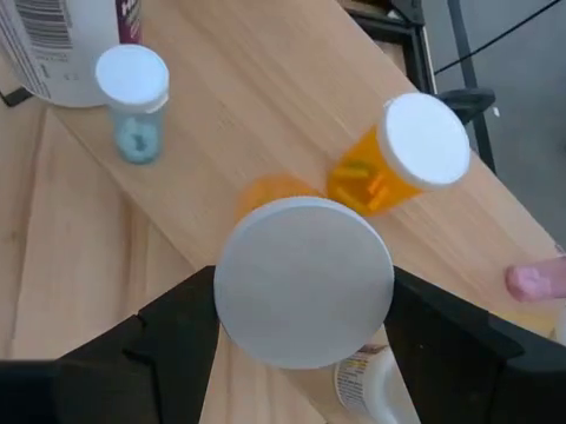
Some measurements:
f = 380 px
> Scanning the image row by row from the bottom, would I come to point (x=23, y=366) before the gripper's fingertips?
yes
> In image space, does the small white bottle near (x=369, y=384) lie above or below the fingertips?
below
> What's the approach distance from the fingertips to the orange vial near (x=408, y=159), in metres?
0.060
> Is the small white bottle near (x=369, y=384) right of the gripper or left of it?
right
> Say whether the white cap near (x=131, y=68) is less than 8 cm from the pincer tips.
no
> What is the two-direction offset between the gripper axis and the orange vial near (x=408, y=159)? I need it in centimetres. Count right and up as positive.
[4.7, 2.1]
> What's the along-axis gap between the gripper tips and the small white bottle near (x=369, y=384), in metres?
0.030
